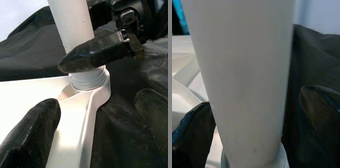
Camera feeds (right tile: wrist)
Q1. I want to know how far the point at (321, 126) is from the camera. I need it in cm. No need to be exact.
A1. 8

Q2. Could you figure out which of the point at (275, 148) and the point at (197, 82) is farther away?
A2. point at (197, 82)

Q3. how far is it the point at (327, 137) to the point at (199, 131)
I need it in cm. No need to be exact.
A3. 7

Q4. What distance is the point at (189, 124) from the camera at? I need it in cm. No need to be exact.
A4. 7

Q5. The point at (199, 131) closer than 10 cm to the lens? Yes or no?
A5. Yes.

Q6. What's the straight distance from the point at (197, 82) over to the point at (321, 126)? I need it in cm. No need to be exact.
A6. 27

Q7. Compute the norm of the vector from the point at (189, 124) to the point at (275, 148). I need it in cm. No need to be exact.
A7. 5

